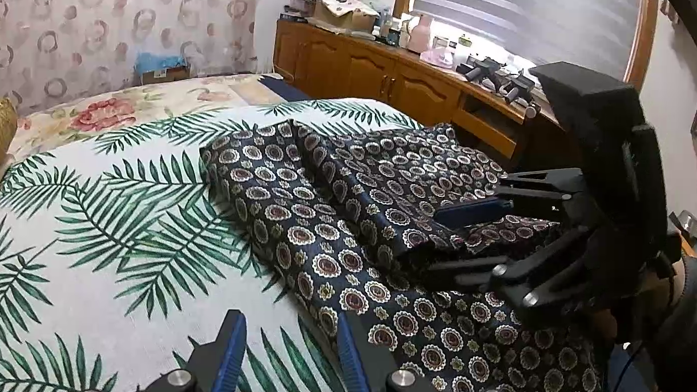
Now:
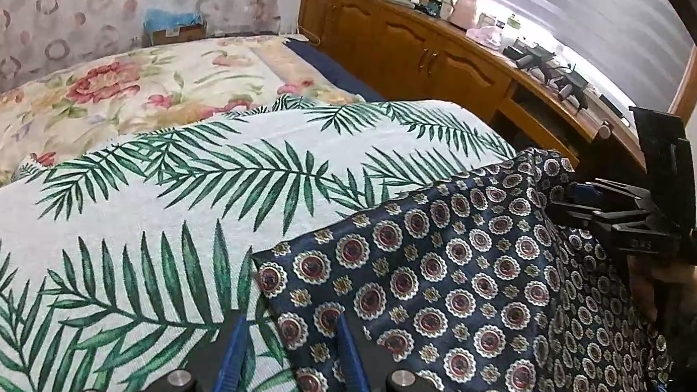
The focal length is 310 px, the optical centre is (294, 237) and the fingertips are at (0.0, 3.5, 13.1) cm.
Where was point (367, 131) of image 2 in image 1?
[294, 114]
